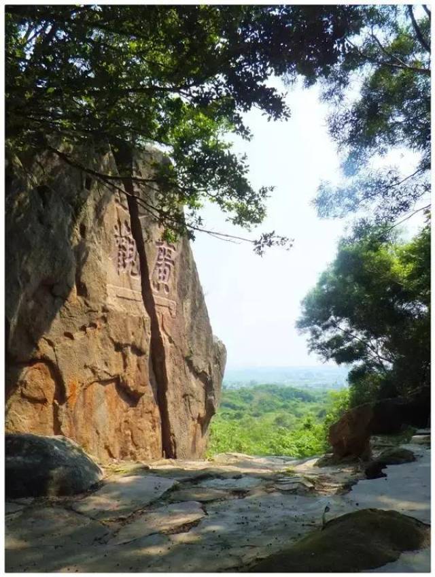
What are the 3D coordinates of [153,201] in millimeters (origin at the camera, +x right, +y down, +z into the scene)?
(-1074, -1475, 8016)

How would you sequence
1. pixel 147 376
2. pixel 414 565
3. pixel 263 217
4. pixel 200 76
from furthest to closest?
pixel 147 376
pixel 263 217
pixel 200 76
pixel 414 565

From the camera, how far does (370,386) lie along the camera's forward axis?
13.4 metres

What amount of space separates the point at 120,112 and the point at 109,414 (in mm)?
4092

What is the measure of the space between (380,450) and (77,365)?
153 inches

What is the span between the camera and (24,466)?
4207mm

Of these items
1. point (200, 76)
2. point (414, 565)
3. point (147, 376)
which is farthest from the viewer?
point (147, 376)

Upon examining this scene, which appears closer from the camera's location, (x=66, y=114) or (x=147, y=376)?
(x=66, y=114)

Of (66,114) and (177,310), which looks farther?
(177,310)

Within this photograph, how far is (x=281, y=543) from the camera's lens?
2844mm

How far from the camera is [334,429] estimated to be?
23.4 feet

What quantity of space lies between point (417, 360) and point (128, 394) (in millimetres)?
6176

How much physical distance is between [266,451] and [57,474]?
50.9ft

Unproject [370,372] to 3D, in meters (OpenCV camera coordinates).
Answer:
(4.39, 2.42, 13.66)

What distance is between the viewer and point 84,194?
6.64m

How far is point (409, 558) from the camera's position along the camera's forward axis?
233cm

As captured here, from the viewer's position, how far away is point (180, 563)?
8.74 ft

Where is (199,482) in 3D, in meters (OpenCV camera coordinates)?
(-0.18, 1.95, 4.77)

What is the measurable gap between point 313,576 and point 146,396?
5.53 metres

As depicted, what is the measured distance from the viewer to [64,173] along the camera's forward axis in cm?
639

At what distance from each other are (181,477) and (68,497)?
4.12 feet

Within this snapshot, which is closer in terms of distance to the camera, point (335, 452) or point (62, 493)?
point (62, 493)

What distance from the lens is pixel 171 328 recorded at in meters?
8.20
